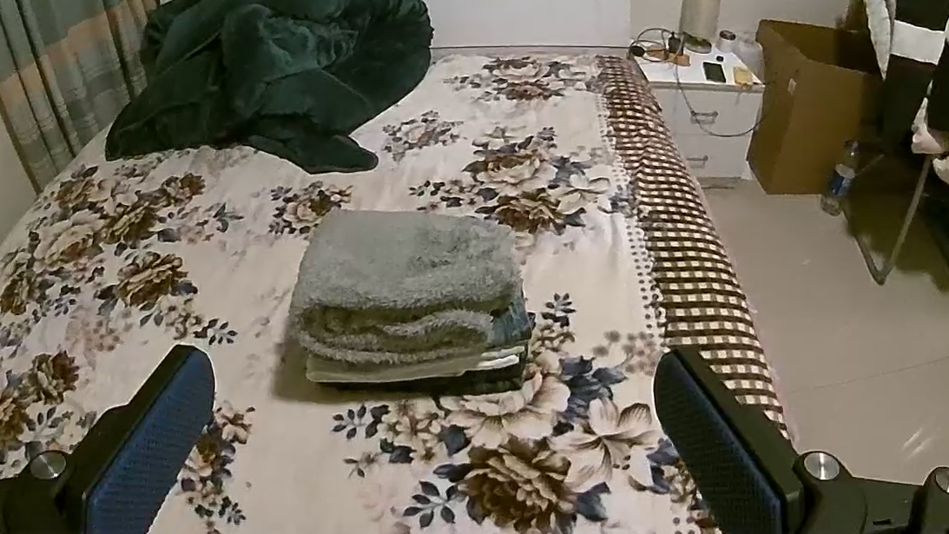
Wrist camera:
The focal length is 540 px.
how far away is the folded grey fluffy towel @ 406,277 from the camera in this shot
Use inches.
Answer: 27.3 in
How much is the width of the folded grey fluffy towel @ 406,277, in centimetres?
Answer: 29.0 cm
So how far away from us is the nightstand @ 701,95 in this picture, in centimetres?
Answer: 159.1 cm
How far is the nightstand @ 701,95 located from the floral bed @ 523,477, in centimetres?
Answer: 141.9 cm
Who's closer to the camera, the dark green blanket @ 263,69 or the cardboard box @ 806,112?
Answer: the dark green blanket
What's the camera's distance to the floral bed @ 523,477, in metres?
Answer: 0.627 m
